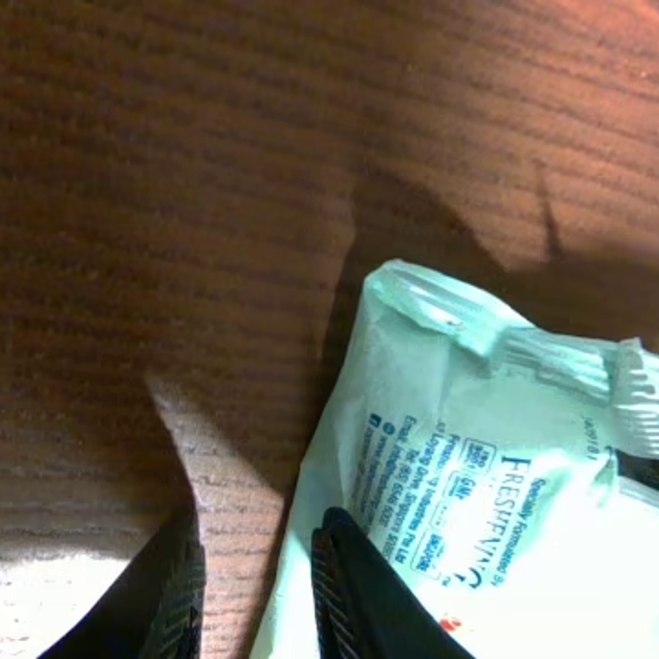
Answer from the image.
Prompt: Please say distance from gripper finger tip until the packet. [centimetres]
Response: 5.0 centimetres

